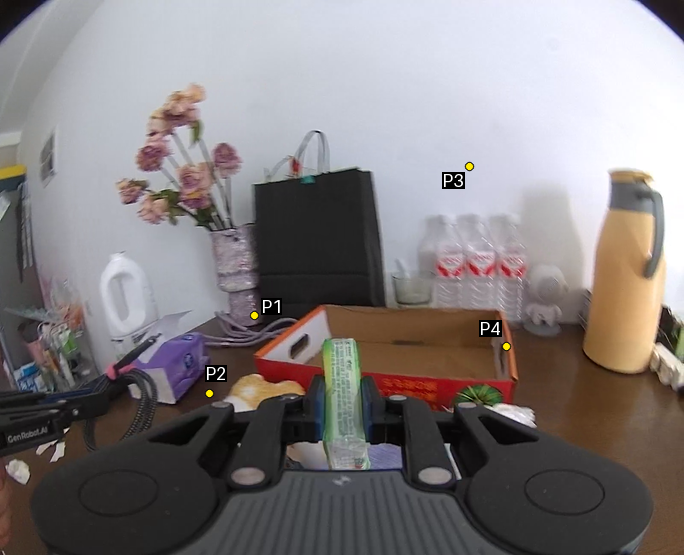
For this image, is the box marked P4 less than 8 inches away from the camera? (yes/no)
No.
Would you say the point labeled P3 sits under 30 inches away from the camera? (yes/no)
Yes.
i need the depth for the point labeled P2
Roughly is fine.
18 inches.
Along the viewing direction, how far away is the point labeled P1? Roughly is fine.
29 inches.
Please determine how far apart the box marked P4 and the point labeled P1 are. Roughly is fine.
22 inches.
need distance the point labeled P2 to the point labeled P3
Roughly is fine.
25 inches.
